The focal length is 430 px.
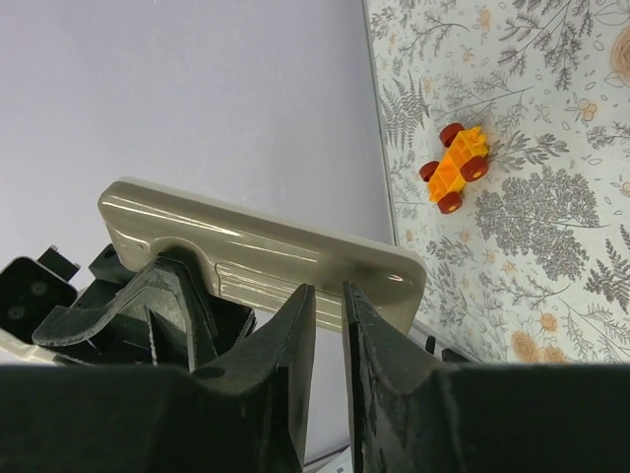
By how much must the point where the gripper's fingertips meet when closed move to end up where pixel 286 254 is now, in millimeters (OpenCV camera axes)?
(-15, -13, 6)

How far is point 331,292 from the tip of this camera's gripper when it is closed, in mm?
9

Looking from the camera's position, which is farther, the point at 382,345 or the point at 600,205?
the point at 600,205

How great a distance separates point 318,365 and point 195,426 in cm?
78.6

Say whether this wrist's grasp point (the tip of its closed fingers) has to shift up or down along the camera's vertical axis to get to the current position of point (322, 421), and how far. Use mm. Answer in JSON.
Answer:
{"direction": "down", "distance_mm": 335}

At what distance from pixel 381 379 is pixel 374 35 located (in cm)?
61.5

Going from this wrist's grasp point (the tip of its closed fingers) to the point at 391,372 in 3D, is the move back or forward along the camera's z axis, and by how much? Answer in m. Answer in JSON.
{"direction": "back", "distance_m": 0.076}

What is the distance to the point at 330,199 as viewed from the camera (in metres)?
0.736

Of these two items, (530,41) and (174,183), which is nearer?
(530,41)

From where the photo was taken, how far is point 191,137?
646 mm

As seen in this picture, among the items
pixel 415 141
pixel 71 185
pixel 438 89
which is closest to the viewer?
pixel 438 89

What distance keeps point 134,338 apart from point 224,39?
54.3 cm

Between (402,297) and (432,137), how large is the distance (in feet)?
1.342

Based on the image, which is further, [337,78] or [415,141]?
[337,78]

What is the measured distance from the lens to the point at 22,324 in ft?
0.812

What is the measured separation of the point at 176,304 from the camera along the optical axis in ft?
0.571

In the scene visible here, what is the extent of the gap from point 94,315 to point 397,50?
49.0cm

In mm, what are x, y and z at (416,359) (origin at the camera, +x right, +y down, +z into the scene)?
(20, 24, 81)

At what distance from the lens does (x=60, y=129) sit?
590 millimetres

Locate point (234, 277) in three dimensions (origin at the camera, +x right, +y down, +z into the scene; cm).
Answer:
(-3.2, 1.6, 16.9)

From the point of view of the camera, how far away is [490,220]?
1.496 feet

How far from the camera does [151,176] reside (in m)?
0.638

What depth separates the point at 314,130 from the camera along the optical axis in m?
0.705

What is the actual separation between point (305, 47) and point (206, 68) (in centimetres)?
16.0

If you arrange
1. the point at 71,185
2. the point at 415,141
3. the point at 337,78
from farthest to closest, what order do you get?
the point at 337,78 > the point at 71,185 > the point at 415,141

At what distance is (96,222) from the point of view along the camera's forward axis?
2.056 feet

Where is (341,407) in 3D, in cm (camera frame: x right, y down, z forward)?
(5.1, 33.3, 82.2)
